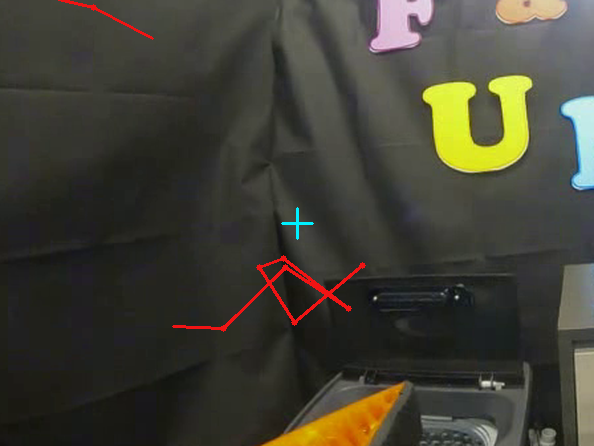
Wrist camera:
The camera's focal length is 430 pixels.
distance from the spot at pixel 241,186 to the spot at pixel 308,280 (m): 0.35
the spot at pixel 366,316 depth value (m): 0.81
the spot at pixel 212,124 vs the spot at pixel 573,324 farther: spot at pixel 212,124
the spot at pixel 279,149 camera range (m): 1.29
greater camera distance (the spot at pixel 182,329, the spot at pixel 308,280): spot at pixel 308,280
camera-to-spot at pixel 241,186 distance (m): 1.23
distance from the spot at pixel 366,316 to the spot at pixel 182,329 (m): 0.50
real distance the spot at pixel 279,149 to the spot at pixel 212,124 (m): 0.24
